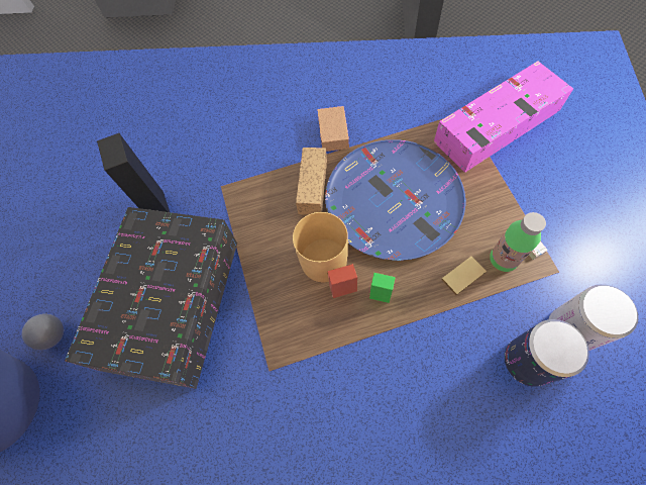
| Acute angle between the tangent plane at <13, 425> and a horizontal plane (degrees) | 81 |
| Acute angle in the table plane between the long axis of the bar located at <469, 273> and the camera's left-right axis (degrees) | 36 |
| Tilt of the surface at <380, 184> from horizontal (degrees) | 0 |
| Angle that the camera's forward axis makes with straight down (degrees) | 25 |
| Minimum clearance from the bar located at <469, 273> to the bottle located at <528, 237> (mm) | 19 |
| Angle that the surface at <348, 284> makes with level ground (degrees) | 89 |
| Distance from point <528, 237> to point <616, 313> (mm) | 145 |
